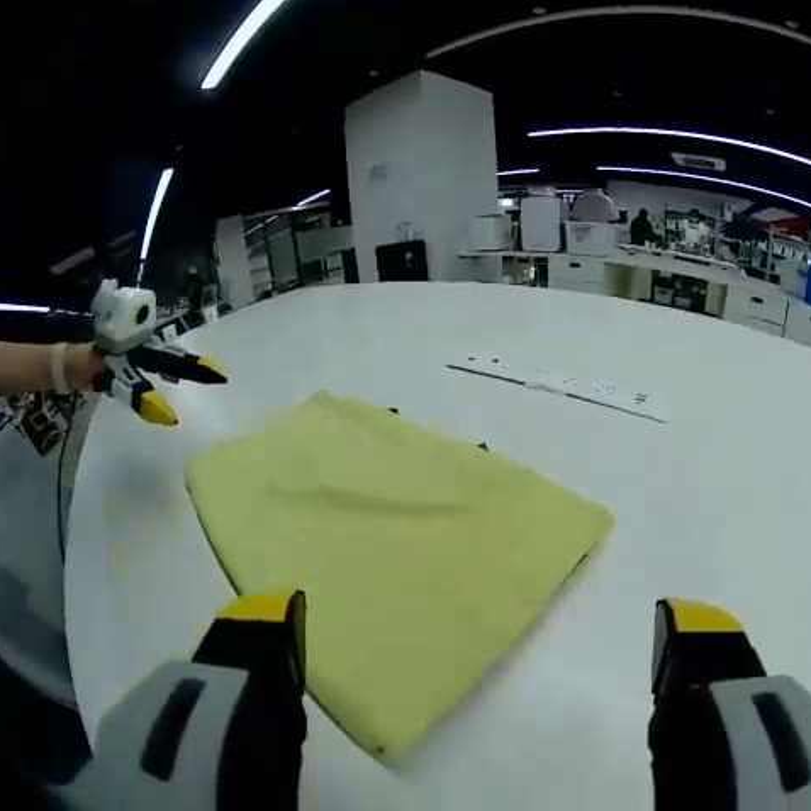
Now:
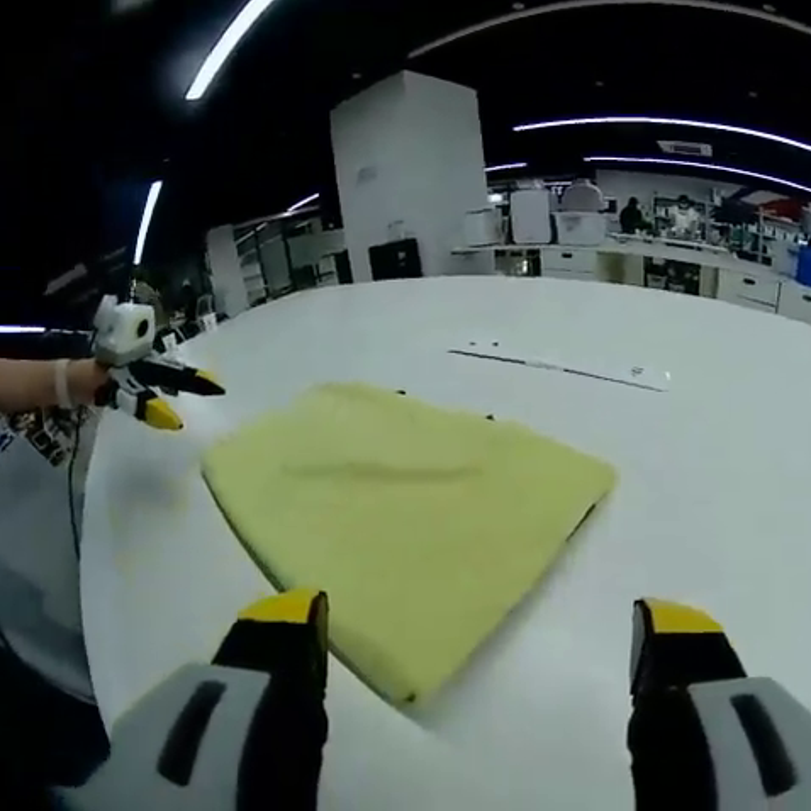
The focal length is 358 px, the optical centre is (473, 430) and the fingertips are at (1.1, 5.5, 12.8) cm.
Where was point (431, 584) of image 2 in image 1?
[411, 633]
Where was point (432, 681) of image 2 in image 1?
[404, 735]
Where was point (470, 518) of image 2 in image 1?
[455, 562]
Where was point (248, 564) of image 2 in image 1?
[228, 589]
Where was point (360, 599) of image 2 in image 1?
[338, 644]
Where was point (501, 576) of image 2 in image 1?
[483, 629]
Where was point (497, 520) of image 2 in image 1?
[484, 566]
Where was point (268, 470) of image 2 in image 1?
[254, 489]
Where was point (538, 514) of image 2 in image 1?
[527, 562]
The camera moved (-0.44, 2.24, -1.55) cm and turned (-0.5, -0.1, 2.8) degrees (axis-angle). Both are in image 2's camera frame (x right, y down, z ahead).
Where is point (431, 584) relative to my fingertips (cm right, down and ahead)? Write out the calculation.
Match in image 1: (411, 633)
Lens distortion: too large to triangulate
Estimated depth: about 18.4 cm
Right of the camera: about -2.3 cm
Down from the camera: about 8.5 cm
Offset = (right, down, depth) - fingertips = (-2.3, 8.5, 18.4) - (1.1, 5.5, 12.8) = (-3.4, 3.0, 5.6) cm
Would the fingertips close on that exact spot? no
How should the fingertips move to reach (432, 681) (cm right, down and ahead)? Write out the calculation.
Match in image 1: (404, 735)
Lens distortion: too large to triangulate
Estimated depth: about 13.7 cm
Right of the camera: about -2.0 cm
Down from the camera: about 11.7 cm
Offset = (right, down, depth) - fingertips = (-2.0, 11.7, 13.7) - (1.1, 5.5, 12.8) = (-3.1, 6.2, 0.9) cm
Would the fingertips close on that exact spot? no
